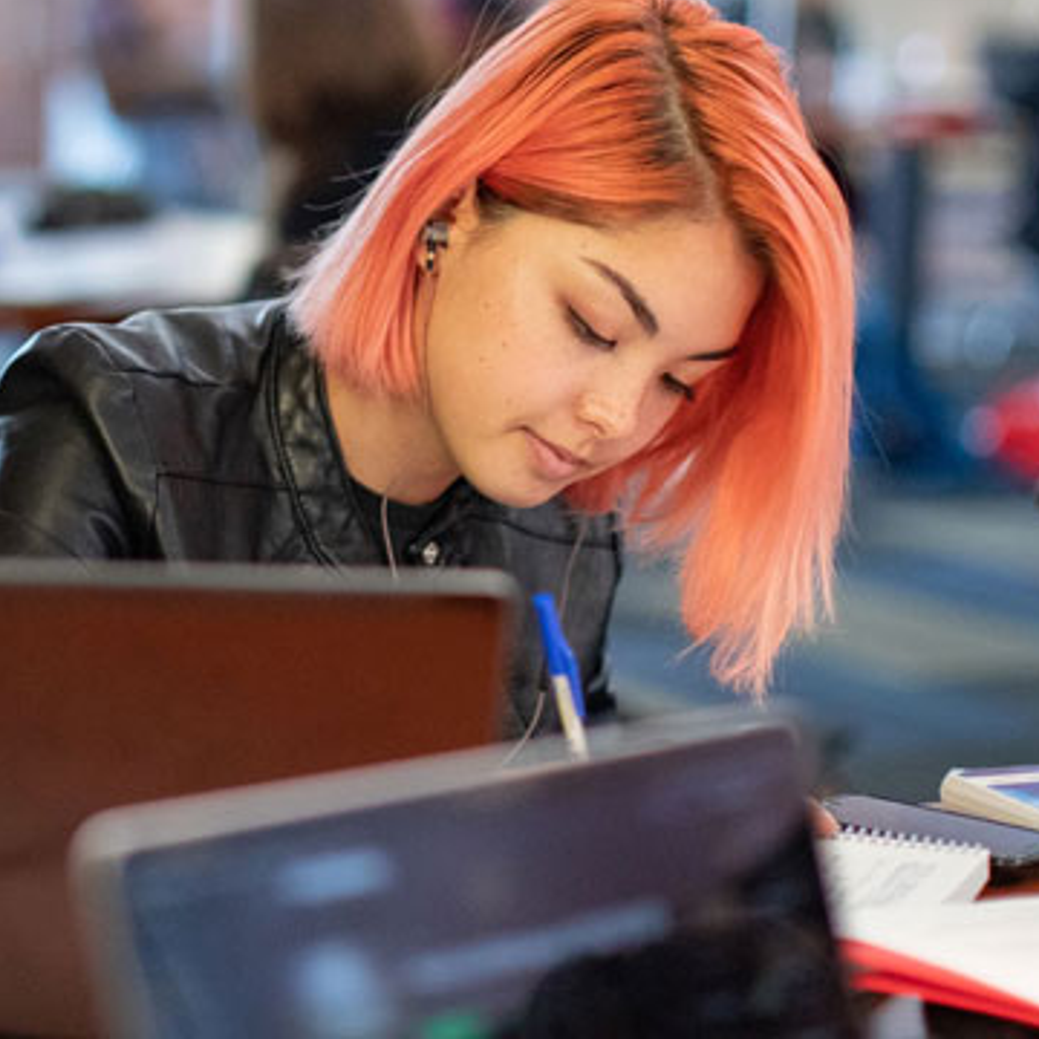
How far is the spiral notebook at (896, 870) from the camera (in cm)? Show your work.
Edges: (824, 869), (991, 858)
Actual span ≈ 9.3 cm
Span in pixels = √((991 - 824)² + (869 - 858)²) = 167 px
Focal length ≈ 2300 px
Distance from the camera = focal length · actual span / span in pixels = 2300 · 9.3 / 167 = 128.1 cm
